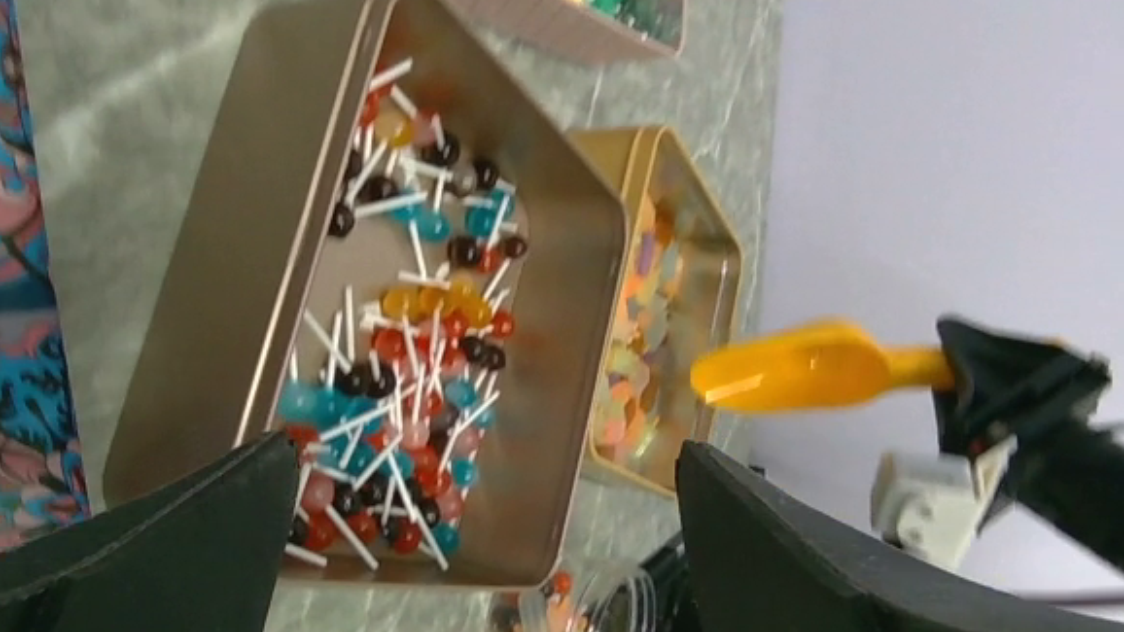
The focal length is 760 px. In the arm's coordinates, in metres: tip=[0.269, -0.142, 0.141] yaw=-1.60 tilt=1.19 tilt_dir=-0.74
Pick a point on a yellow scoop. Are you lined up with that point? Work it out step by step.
Yellow scoop: pixel (823, 364)
Spot straight below the gripper: (160, 403)
Gap right in the picture ≈ 0.377 m
Gap up in the picture ≈ -0.013 m (measured in the arm's xy plane; from this camera angle, the point appears above the landing spot)
Picture right, in the arm's axes = (cos(yaw), sin(yaw)) = (cos(-1.60), sin(-1.60)) = (-0.029, -1.000)
Picture up, in the arm's axes = (-sin(yaw), cos(yaw)) = (1.000, -0.029)
Move = gap right × picture right + gap up × picture up = 0.377 × (-0.029, -1.000) + (-0.013) × (1.000, -0.029) = (-0.024, -0.377) m
Target = tip + move = (0.269, -0.142) + (-0.024, -0.377) = (0.245, -0.519) m
Length of the move = √((-0.024)² + (-0.377)²) = 0.378 m
Lined up (within 0.02 m)? 0.378 ≥ 0.02, so no
